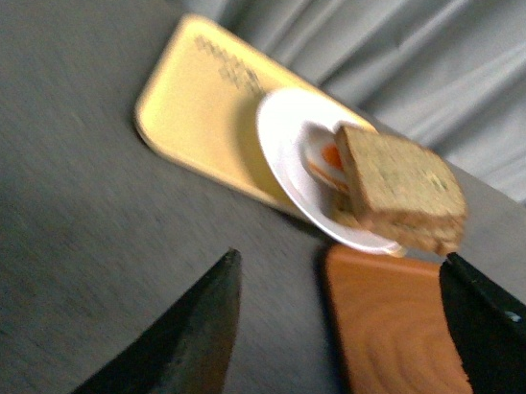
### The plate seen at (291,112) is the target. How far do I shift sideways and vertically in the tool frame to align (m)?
0.024 m left, then 0.079 m down

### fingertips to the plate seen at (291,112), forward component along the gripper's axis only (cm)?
33.8 cm

